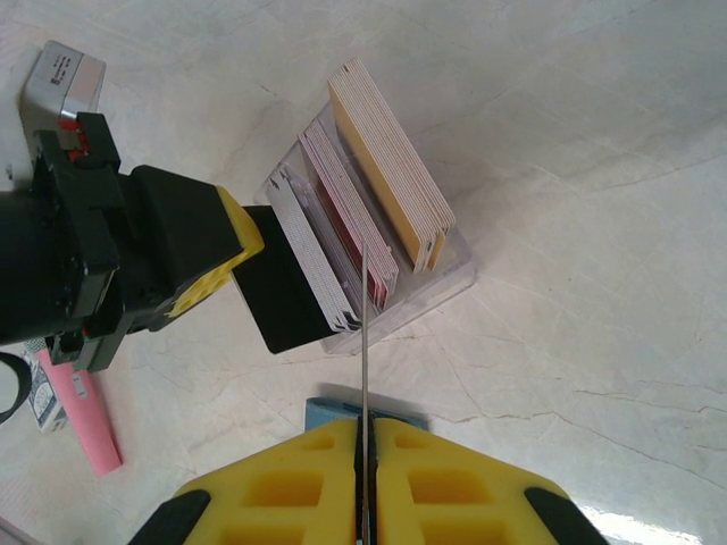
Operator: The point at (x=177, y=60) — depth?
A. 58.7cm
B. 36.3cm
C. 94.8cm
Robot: B
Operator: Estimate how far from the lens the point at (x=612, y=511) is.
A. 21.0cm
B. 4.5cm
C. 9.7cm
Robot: A
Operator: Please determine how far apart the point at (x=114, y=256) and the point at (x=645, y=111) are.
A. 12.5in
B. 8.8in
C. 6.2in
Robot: B
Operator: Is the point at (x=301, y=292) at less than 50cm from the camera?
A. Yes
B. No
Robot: A
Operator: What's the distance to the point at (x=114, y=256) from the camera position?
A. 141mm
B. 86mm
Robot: A
